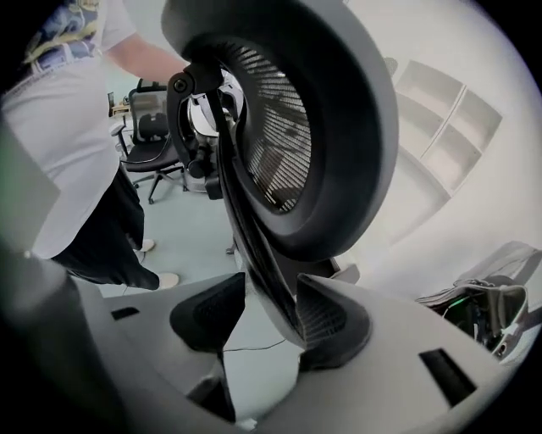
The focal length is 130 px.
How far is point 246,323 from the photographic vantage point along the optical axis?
0.786 m

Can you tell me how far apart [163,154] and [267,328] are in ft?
5.578

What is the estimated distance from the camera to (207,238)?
3.474 ft

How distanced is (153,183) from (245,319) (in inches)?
60.05

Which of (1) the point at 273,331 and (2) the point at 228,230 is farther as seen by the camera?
(2) the point at 228,230

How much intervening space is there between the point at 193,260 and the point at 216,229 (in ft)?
1.174

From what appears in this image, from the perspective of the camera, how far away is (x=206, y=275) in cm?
85.5

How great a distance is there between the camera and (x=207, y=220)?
3.828 feet

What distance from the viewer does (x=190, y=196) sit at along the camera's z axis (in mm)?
1267

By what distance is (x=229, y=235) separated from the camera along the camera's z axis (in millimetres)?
1165

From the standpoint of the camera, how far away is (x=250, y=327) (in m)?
0.771

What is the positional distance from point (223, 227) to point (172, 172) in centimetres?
104.3

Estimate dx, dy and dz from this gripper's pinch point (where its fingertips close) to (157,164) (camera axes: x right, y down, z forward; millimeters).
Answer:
(-945, -460, 705)

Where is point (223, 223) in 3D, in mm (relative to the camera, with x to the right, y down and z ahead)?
(-479, 92, 1227)

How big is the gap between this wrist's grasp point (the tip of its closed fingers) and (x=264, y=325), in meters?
1.054

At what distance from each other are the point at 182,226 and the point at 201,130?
2.816ft

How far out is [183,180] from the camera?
1.304 meters

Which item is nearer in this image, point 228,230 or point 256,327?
point 256,327

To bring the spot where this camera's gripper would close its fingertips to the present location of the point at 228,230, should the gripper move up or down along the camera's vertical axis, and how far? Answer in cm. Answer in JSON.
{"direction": "down", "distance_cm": 10.2}

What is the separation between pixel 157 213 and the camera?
0.984 m

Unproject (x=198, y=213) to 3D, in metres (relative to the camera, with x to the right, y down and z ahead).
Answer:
(-0.736, -0.009, 1.181)

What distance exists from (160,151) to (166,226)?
0.716m

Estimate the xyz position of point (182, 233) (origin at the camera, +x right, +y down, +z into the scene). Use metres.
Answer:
(-0.787, 0.171, 0.987)
